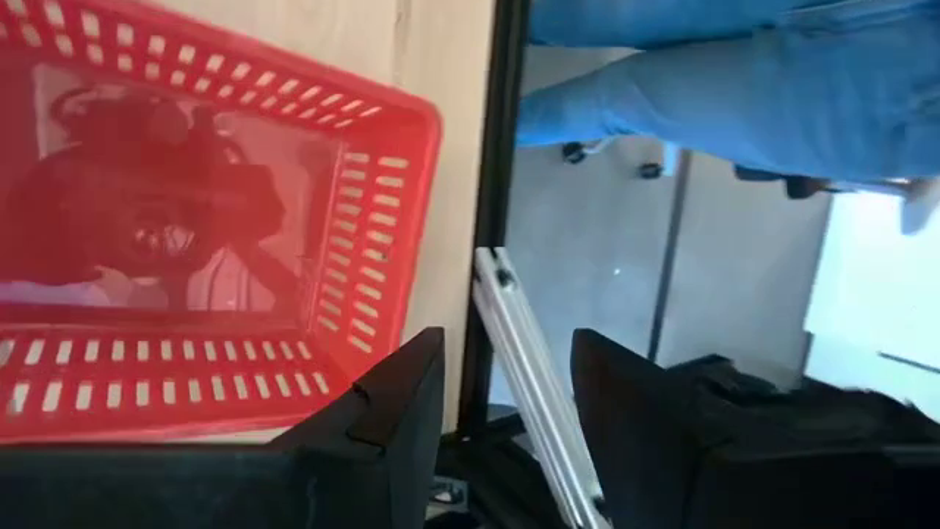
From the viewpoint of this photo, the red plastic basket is 19 centimetres away.
